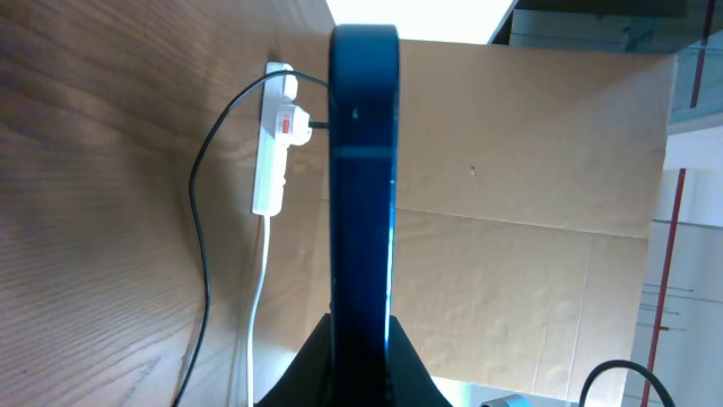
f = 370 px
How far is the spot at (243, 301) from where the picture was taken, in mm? ~522 mm
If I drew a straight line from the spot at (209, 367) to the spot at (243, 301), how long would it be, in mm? ~101 mm
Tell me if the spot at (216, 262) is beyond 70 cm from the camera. Nope
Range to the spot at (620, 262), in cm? ~85.1 cm
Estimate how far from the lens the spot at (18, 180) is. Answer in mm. ~189 mm
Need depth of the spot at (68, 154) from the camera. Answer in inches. ~8.4 in
